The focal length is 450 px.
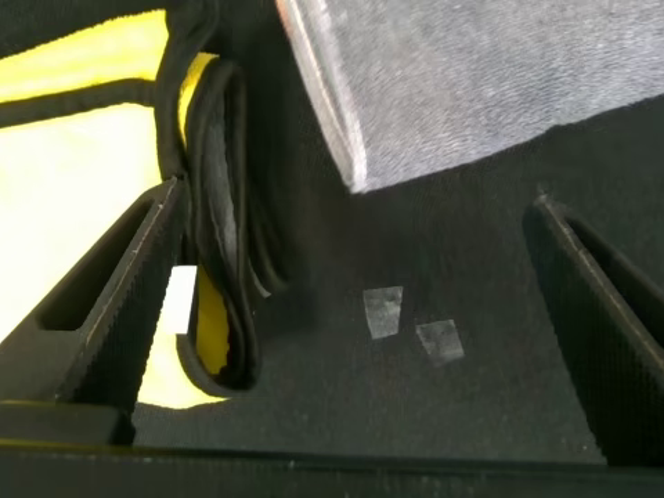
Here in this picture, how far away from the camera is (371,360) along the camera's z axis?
9.50 inches

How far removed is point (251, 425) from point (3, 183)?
0.556 feet

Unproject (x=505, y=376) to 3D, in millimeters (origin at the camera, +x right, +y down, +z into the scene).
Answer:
(95, 70, 248)

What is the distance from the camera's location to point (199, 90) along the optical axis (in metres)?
0.17

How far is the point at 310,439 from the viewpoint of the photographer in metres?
0.25

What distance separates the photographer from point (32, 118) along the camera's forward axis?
0.17 metres

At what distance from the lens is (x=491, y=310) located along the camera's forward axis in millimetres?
238

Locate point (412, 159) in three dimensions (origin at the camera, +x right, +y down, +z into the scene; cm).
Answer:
(3.7, -4.1, 20.6)

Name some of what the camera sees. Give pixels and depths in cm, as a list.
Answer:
- yellow towel (31, 208): 18.0 cm

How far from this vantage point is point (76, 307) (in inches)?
3.19

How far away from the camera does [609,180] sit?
0.736ft

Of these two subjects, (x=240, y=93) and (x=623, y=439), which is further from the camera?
(x=240, y=93)

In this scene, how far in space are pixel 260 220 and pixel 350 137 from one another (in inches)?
2.25

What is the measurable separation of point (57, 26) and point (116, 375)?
190mm

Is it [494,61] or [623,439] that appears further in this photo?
[494,61]

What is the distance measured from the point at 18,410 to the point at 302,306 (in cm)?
17.6

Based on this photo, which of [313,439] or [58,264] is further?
[313,439]

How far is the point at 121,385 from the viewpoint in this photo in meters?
0.08
